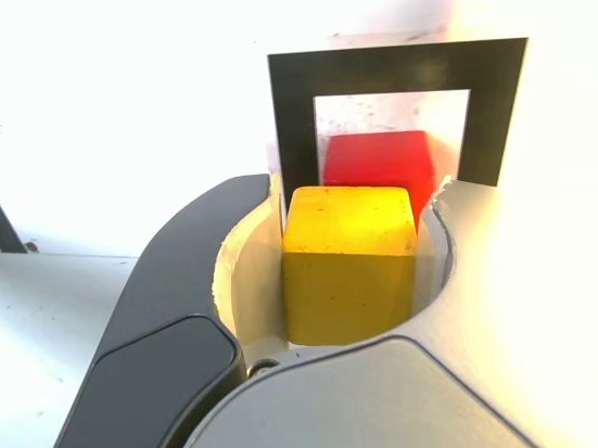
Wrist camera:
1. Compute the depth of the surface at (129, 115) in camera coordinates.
19.2 cm.
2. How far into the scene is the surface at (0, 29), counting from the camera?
17.6 cm.
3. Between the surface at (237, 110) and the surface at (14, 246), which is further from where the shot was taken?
The surface at (14, 246).
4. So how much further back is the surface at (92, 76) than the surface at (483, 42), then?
2.7 cm.
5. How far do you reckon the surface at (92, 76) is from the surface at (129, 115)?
2.2 cm.
